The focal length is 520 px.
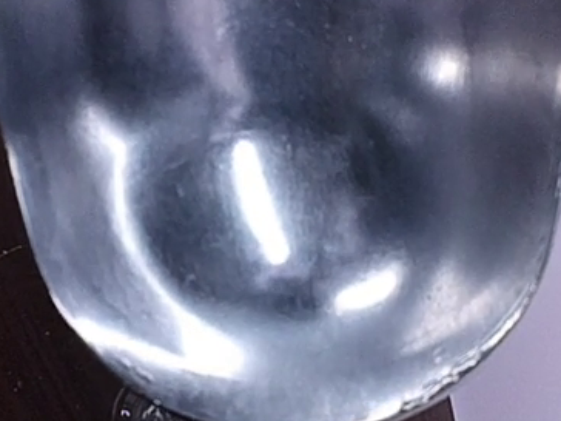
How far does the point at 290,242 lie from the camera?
0.395 feet

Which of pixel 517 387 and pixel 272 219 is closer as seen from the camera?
pixel 272 219

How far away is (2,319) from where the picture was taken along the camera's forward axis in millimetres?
226

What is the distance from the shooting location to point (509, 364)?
1.987 feet

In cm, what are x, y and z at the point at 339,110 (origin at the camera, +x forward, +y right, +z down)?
(12.4, 1.4, -2.4)

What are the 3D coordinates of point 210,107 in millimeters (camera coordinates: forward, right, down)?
(122, -17, -25)

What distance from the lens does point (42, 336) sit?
0.790 feet

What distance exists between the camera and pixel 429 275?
0.381 ft

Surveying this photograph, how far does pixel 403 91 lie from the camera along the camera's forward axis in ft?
0.399

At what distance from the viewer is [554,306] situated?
559 mm

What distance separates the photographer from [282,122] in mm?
124

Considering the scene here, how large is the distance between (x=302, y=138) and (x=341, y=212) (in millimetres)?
20

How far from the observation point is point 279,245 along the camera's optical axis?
0.120 meters

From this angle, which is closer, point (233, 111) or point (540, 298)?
point (233, 111)

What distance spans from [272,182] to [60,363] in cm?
18.6

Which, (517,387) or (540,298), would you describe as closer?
(540,298)

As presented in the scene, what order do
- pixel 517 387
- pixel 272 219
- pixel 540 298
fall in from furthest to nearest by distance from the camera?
1. pixel 517 387
2. pixel 540 298
3. pixel 272 219

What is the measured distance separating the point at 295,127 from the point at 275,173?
0.012m

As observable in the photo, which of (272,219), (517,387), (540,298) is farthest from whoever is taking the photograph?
(517,387)

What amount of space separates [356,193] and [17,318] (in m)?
0.193

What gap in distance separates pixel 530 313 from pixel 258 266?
56.4 cm

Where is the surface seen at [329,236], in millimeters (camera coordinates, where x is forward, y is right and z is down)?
(121, 11, 6)
